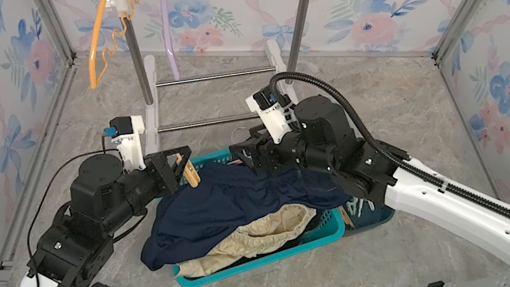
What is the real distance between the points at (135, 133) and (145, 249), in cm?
26.4
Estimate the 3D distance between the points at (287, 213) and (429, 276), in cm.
33.5
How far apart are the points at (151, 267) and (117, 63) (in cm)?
66.9
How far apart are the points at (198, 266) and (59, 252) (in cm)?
30.2
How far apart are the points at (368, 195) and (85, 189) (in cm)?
38.4
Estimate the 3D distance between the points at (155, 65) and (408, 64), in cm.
78.8
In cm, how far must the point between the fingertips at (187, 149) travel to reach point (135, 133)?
11.2
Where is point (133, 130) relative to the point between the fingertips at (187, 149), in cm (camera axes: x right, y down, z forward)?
-7.9, -4.1, -7.3
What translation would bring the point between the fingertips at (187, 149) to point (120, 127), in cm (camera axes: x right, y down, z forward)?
-9.7, -4.7, -8.3
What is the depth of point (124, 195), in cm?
55.5
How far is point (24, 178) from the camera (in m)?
1.018
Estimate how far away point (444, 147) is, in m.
1.029
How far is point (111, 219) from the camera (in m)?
0.557
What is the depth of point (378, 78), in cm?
118.0
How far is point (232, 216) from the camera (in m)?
0.743
